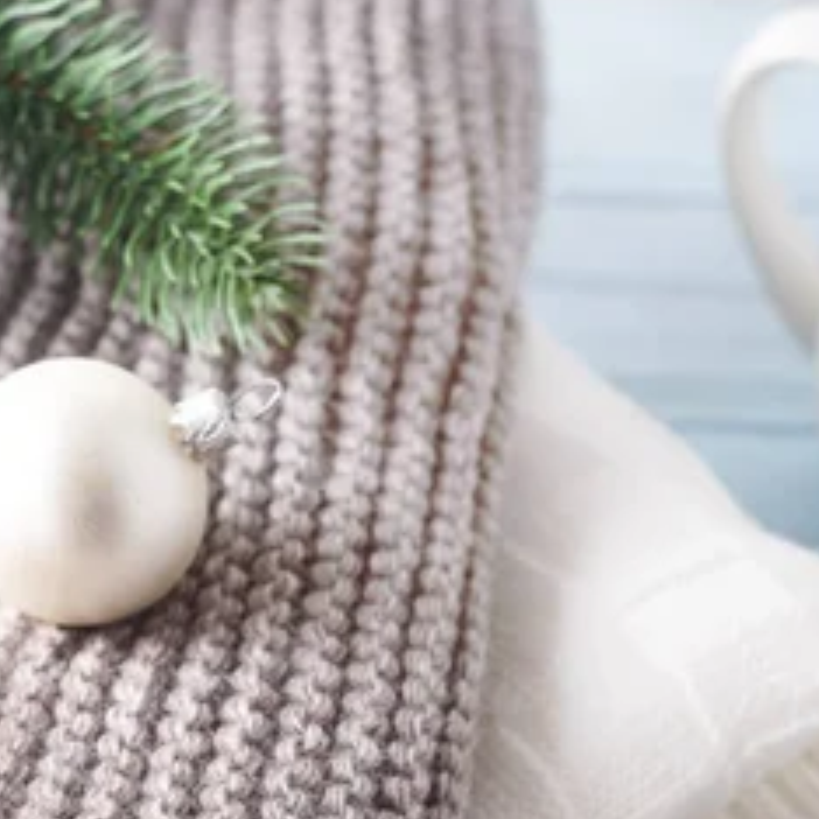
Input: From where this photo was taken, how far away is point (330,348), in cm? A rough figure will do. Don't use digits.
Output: Sixty-five centimetres
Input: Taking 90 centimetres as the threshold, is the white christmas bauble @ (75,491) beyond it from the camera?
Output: No
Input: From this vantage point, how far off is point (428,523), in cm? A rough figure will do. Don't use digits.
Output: Sixty-three centimetres
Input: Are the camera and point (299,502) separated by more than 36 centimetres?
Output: Yes
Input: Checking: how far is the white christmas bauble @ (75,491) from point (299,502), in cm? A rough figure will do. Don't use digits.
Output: Five centimetres
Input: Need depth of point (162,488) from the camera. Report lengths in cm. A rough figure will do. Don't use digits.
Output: Sixty centimetres
